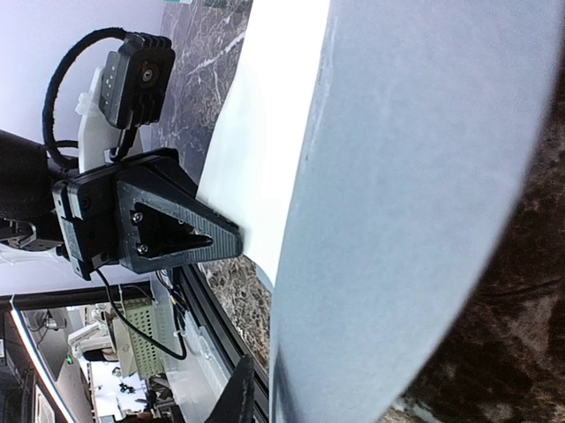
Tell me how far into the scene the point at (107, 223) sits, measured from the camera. 16.5 cm.
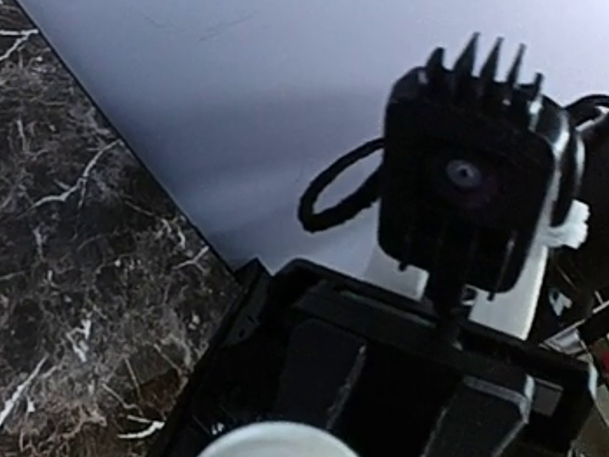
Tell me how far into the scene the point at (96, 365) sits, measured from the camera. 47.9 cm.
